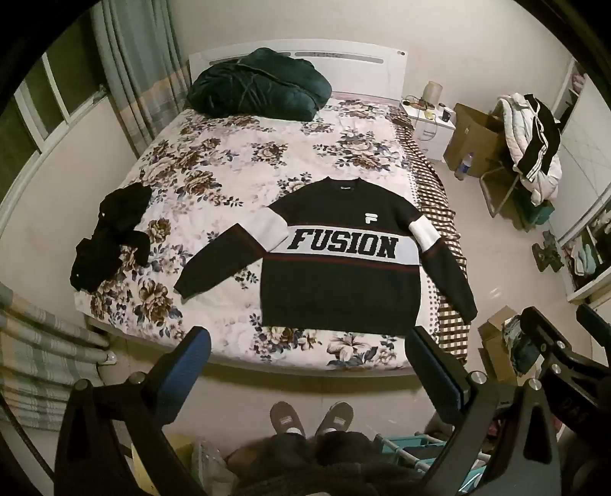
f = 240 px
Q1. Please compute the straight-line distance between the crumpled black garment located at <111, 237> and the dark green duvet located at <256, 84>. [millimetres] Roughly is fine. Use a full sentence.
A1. The distance of the crumpled black garment located at <111, 237> from the dark green duvet located at <256, 84> is about 1162 millimeters.

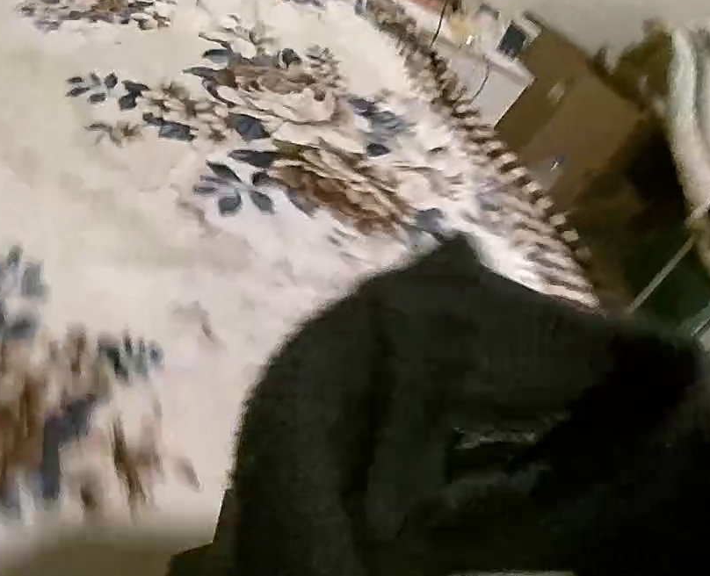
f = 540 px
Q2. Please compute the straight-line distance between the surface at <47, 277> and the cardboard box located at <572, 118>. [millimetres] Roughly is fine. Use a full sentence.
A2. The distance of the surface at <47, 277> from the cardboard box located at <572, 118> is about 1546 millimeters.

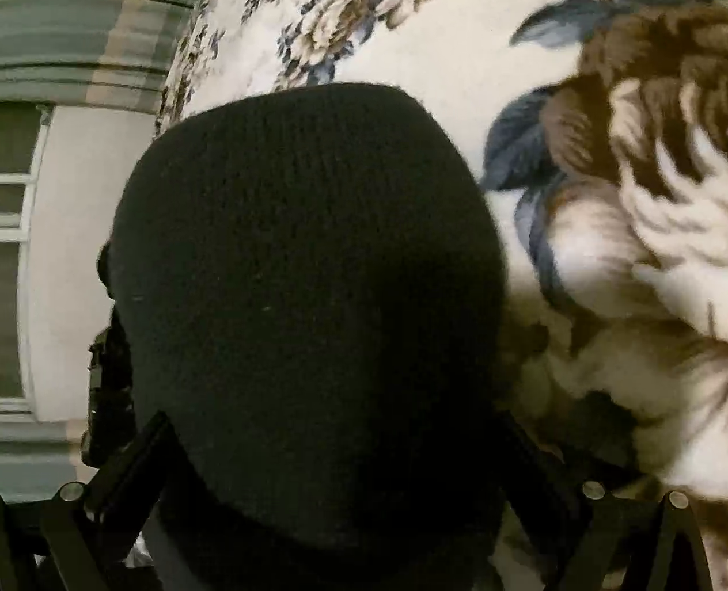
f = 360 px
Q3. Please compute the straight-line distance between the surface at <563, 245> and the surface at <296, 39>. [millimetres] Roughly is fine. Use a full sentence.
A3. The distance of the surface at <563, 245> from the surface at <296, 39> is about 300 millimeters.

